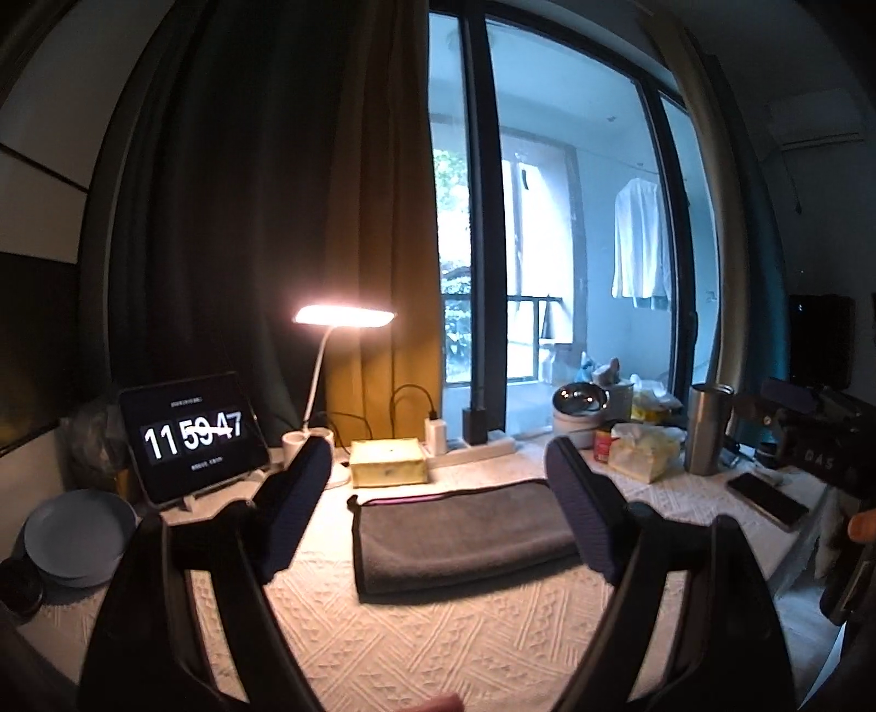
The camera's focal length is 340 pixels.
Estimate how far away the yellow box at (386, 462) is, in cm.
53.7
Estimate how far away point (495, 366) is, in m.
0.796
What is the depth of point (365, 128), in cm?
51.8
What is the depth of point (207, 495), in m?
0.400
